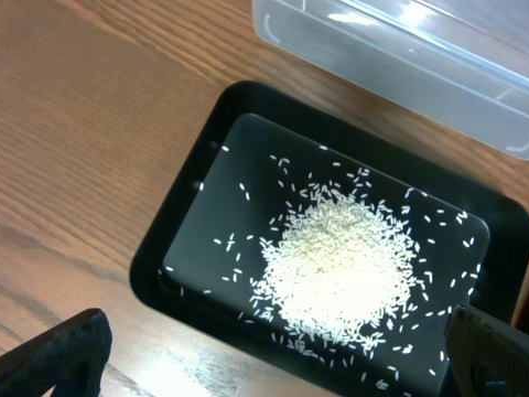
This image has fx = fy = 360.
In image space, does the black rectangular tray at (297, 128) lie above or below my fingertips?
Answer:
Above
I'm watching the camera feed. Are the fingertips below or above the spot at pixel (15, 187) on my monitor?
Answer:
Below
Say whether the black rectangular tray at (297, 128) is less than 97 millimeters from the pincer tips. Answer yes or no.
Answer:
No
